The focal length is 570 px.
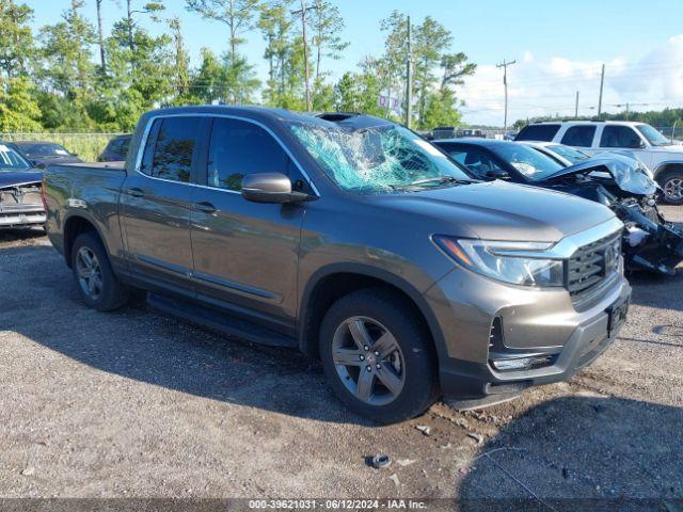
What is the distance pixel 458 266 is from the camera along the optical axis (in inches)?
115

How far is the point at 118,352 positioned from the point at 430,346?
2711 millimetres

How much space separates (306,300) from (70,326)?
280 centimetres

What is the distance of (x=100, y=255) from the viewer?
5434mm

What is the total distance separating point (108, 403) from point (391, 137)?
2.74 m

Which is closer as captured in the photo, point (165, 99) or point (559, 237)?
point (559, 237)

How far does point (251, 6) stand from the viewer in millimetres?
42344

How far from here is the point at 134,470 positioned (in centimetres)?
302

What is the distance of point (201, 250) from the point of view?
423 cm

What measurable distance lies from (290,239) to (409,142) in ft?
4.65

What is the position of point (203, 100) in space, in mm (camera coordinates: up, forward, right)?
(11493, 42188, -10229)

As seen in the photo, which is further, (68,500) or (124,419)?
(124,419)

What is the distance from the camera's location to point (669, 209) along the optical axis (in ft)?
41.7

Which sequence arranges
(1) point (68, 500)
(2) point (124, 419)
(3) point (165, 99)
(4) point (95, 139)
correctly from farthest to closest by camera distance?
(3) point (165, 99)
(4) point (95, 139)
(2) point (124, 419)
(1) point (68, 500)

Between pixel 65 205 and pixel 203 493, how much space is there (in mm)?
3894

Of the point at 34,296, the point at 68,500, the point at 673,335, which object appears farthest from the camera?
the point at 34,296

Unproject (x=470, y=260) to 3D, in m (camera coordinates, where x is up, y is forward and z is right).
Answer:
(-0.02, 2.91, 0.66)

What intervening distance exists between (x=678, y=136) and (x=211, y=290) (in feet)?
140

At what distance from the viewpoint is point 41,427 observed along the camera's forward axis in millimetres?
3463

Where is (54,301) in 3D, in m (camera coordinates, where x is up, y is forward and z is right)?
(-0.48, 6.02, -3.02)

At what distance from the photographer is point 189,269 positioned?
4.39 metres

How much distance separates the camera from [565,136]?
535 inches

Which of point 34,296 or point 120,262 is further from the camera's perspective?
point 34,296
